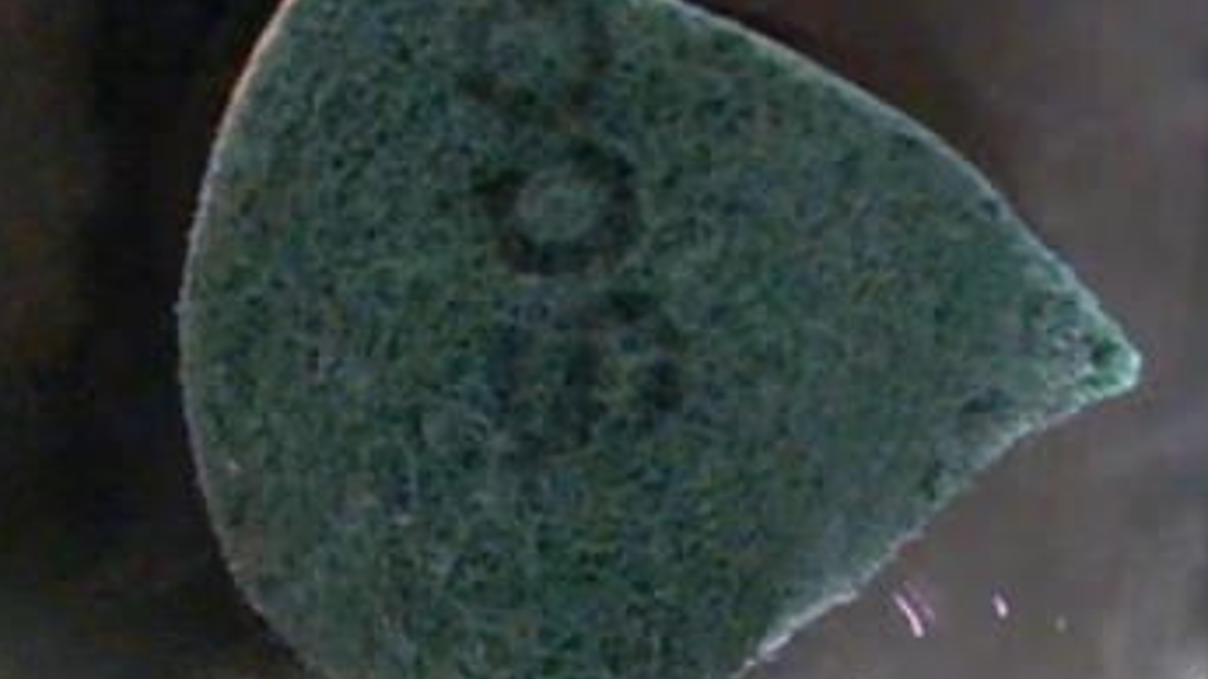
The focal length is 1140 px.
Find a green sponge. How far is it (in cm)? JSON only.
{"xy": [632, 323], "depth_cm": 7.9}
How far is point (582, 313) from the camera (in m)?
0.079
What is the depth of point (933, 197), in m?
0.081
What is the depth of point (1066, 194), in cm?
10.1
